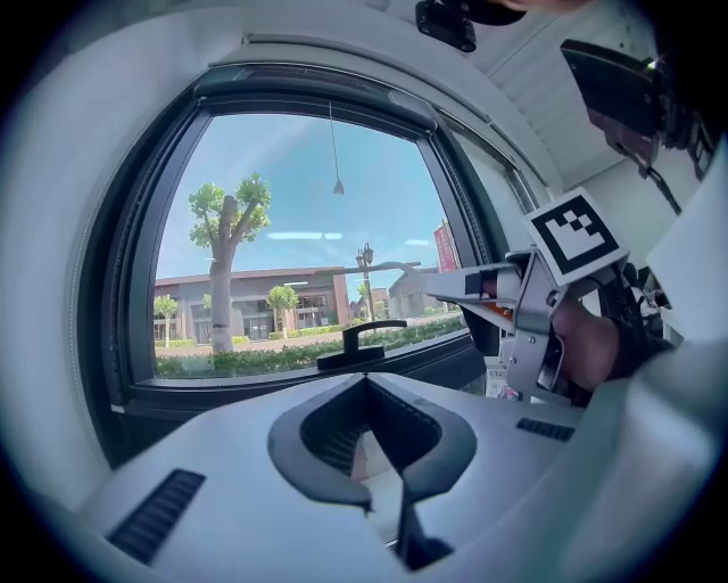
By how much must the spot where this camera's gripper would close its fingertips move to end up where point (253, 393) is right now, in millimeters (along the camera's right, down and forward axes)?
(-164, 92, 88)

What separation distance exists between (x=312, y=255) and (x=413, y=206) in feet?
1.159

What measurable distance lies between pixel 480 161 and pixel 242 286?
1.943 meters

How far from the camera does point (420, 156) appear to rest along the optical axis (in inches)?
22.41

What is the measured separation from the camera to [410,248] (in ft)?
1.520

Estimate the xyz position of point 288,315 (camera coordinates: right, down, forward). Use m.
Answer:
(-0.152, 0.050, 0.329)

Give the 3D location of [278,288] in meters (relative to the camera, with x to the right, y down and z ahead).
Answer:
(-0.176, -0.005, 0.333)

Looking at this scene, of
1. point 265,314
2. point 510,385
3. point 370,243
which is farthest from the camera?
point 370,243

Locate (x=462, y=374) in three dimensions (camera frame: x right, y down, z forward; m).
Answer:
(0.210, 0.176, 0.315)

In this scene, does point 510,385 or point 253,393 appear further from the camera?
point 253,393

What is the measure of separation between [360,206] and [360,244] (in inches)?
4.53

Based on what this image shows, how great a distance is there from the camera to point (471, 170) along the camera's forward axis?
463 millimetres

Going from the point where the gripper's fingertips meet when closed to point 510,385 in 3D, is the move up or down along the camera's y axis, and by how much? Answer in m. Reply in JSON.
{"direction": "down", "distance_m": 0.026}

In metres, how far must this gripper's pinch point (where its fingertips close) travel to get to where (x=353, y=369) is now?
0.174

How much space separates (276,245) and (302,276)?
0.297 feet

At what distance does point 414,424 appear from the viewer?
6.3cm

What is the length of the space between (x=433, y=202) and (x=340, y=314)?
0.491 m

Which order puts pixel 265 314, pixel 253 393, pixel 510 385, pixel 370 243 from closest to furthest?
pixel 510 385
pixel 253 393
pixel 265 314
pixel 370 243

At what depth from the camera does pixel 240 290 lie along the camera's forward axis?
30.4 centimetres

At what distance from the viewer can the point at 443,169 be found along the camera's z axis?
488mm

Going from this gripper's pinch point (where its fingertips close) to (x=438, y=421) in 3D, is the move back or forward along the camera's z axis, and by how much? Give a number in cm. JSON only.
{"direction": "back", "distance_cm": 5.8}

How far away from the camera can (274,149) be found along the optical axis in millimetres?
381

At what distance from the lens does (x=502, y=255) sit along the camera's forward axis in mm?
404

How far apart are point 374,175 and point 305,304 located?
0.437m

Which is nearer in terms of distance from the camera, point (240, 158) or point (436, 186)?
point (240, 158)

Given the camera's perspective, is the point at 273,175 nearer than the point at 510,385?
No

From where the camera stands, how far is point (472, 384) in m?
0.340
